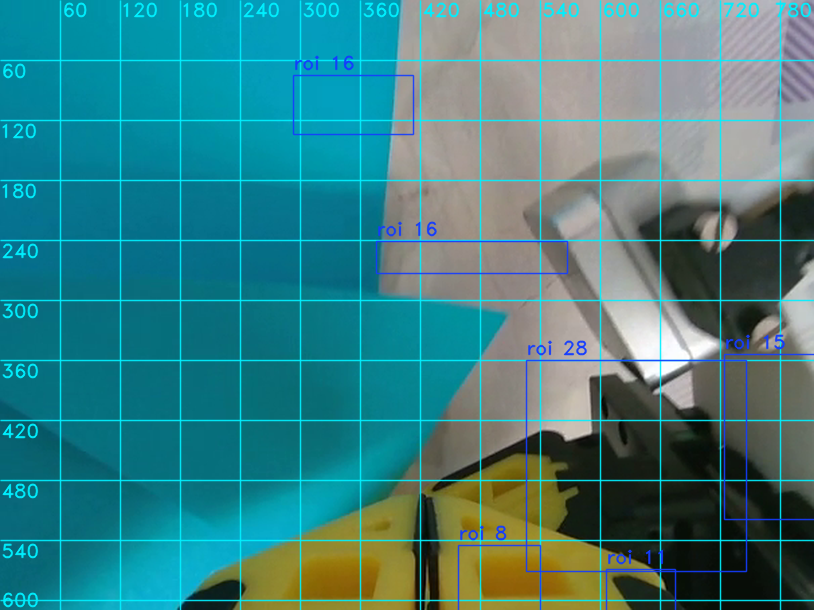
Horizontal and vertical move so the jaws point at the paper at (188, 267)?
Left 0.041 m; up 0.041 m
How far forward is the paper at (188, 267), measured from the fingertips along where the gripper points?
0.017 m
